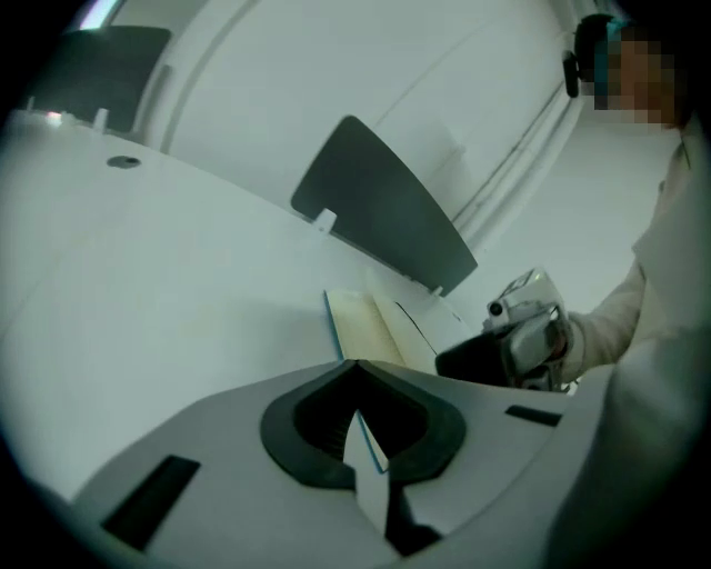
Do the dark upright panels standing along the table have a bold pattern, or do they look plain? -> The dark upright panels look plain, with no bold pattern.
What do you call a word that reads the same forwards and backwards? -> A palindrome
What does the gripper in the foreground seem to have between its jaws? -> Part of a thin, pale, blue-edged item
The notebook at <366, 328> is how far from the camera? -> 0.270 m
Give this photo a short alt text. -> Wrist view of an open book on a white table
